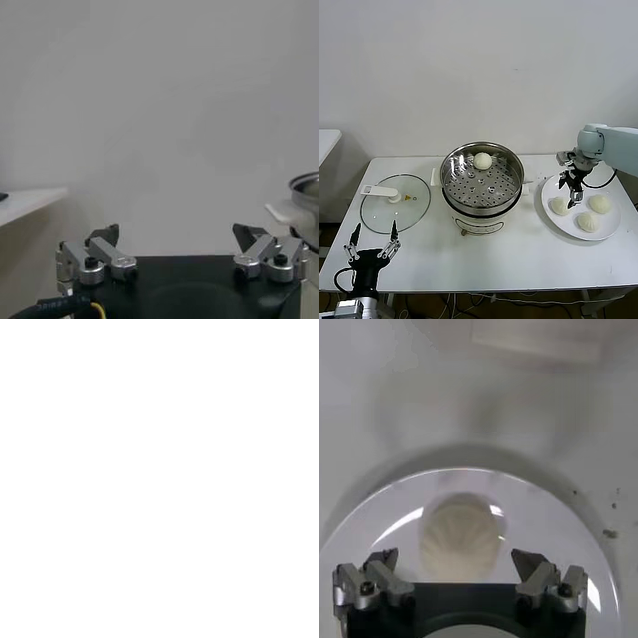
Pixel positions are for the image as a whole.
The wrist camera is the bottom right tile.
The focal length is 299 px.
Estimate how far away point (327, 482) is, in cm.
31.7
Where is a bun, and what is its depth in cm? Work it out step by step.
Position in the image: (461, 534)
Opposite edges: (418, 536), (503, 536)
Span in the image = 503 - 418 = 85 px
Physical span ≈ 8.8 cm
Depth = focal length · physical span / span in the image = 299 · 8.8 / 85 = 31.0 cm
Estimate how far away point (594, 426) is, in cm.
31.4
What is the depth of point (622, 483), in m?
0.32
